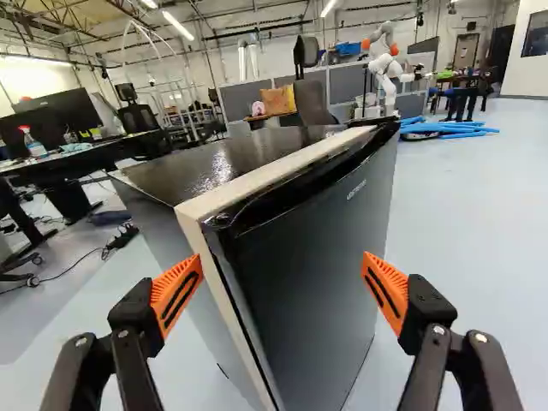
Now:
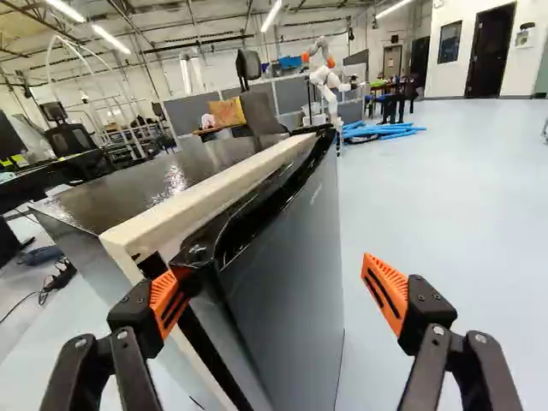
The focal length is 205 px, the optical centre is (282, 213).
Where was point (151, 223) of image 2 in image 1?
[218, 200]
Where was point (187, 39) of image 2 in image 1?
[245, 26]
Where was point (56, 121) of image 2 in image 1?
[128, 101]
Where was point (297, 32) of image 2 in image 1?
[359, 17]
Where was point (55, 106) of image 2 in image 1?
[127, 87]
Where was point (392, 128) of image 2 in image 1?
[457, 127]
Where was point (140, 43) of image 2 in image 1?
[203, 29]
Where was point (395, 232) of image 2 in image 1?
[445, 243]
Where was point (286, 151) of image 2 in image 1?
[341, 144]
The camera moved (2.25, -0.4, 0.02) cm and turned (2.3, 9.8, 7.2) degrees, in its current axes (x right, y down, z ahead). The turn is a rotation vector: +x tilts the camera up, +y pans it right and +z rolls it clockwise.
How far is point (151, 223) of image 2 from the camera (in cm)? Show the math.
Same point in image 1: (218, 200)
Lens distortion: small
Corrected for the turn = (218, 200) rotated by (-2.3, -9.8, -7.2) degrees = (176, 219)
Disparity in x = 176 − 151 = 25 px
Pixels from centre = 176 − 282 = -106 px
Depth = (focal length × move right − pixels from centre × move ahead) ÷ disparity = (205 × 2.25 − (-106) × 0.02) ÷ 25 = (461.25 − (-2.12)) ÷ 25 = 463.37 ÷ 25 = 18.5 cm
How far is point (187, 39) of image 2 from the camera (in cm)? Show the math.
Same point in image 1: (245, 26)
Lens distortion: small
Corrected for the turn = (245, 26) rotated by (-2.3, -9.8, -7.2) degrees = (186, 39)
Disparity in x = 186 − 187 = -1 px, too small to triangulate
Estimated depth ≈ 564.5 cm
